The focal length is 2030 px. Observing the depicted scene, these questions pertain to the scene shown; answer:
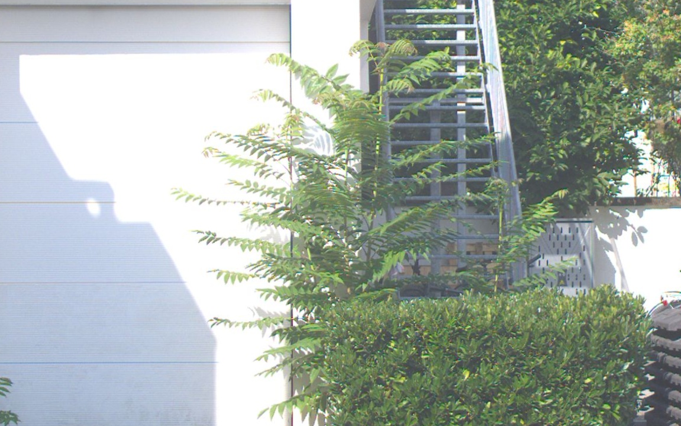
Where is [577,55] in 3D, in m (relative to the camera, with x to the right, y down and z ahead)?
(3.03, -2.00, 25.98)

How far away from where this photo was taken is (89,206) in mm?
15579

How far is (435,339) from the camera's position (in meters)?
12.9

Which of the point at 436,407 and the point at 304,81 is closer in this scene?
the point at 436,407

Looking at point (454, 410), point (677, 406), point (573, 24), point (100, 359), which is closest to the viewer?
point (454, 410)

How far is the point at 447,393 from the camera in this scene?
1278cm

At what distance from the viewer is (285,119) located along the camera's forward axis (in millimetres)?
15618

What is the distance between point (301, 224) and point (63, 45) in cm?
256

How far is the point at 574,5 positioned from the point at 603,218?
2.72 m

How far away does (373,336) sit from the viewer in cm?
1288

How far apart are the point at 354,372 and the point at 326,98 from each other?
2689 mm

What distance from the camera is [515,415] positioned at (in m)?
12.8

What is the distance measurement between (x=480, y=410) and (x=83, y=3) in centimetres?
485

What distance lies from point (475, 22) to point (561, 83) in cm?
169

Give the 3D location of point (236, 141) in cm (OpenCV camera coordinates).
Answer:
(-79, -54, 1542)

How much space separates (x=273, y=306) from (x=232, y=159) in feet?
3.89

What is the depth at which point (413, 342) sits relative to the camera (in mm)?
12923

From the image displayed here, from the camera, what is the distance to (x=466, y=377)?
12.8 meters

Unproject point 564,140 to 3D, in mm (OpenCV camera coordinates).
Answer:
(2805, -906, 25422)

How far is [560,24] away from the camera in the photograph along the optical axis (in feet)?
85.0

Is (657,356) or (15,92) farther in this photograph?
(15,92)

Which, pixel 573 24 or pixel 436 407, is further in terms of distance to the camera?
pixel 573 24

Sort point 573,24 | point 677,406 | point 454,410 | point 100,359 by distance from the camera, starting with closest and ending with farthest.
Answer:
point 454,410 → point 677,406 → point 100,359 → point 573,24
